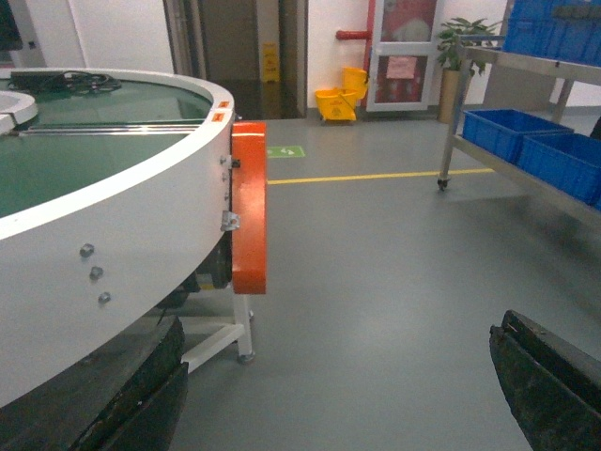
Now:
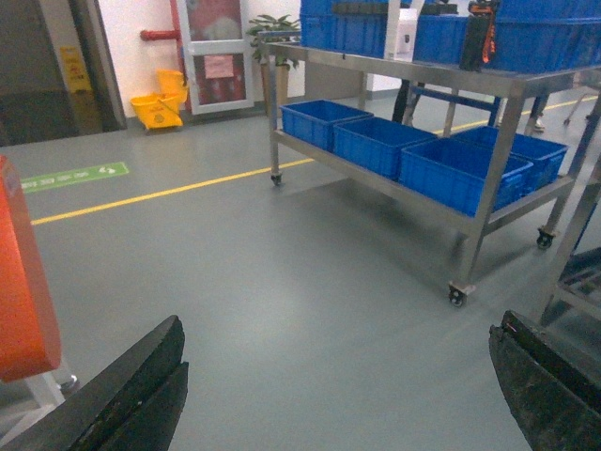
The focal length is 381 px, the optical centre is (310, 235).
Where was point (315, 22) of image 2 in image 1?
[526, 26]
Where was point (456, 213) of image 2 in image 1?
out of view
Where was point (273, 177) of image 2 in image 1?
[440, 181]
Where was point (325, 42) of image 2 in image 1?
[533, 48]
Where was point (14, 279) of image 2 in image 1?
[254, 219]
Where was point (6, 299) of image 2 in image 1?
[247, 233]
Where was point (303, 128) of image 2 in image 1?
[487, 136]
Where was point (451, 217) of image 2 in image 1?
out of view
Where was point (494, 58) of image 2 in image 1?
out of view
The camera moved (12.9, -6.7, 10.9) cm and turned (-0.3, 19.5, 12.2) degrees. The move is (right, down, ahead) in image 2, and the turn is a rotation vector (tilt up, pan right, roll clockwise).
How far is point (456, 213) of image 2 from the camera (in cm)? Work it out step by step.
In image 1: out of view, so can't triangulate
Depth by eye ≈ 148.9 cm
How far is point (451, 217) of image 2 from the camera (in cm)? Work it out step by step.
In image 1: out of view, so can't triangulate
Depth by eye ≈ 150.0 cm
